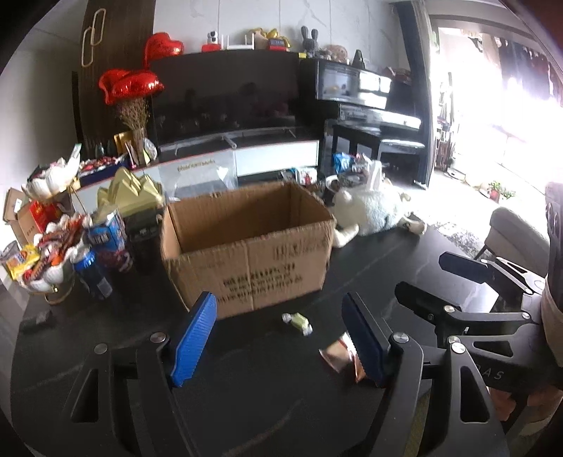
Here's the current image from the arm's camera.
The surface at (257, 112) sits 1.52 m from the camera.
Of the surface at (283, 70) and the surface at (135, 224), the camera is closer to the surface at (135, 224).
The surface at (411, 274) is at a depth of 0.40 m.
In this photo, of the surface at (299, 71) and the surface at (311, 195), the one closer to the camera is the surface at (311, 195).
The distance separating the surface at (135, 224) and the surface at (200, 211) is roughly 0.19 m.
Measured from the camera, the surface at (200, 211) is 0.36 m away.
distance from the surface at (299, 71) to the surface at (411, 274) is roughly 1.78 m
